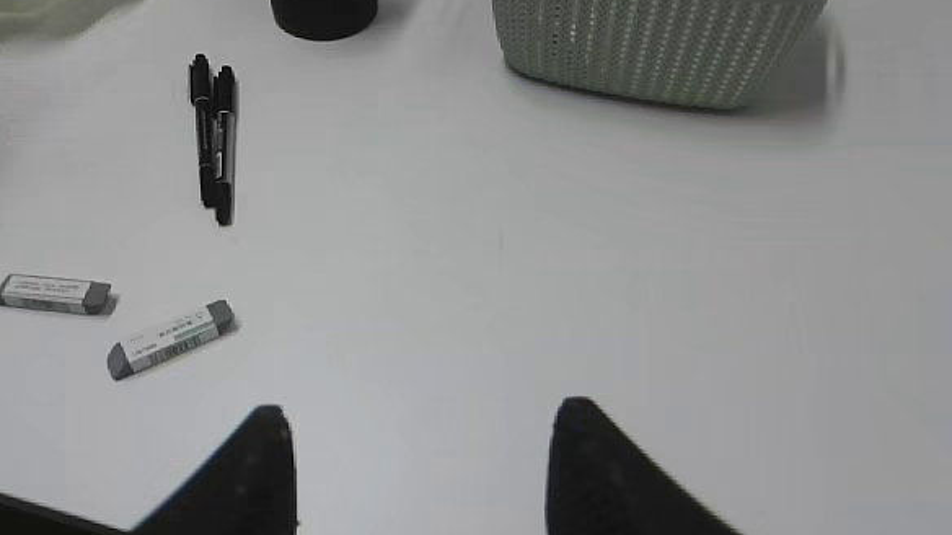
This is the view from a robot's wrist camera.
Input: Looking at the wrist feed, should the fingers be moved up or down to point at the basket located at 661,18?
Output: Up.
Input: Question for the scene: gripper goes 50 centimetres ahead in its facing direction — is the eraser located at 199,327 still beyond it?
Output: Nope.
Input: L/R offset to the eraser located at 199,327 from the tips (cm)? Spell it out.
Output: Eleven centimetres left.
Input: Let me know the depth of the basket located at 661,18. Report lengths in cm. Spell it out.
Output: Forty-five centimetres.
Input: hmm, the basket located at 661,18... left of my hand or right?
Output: Right.
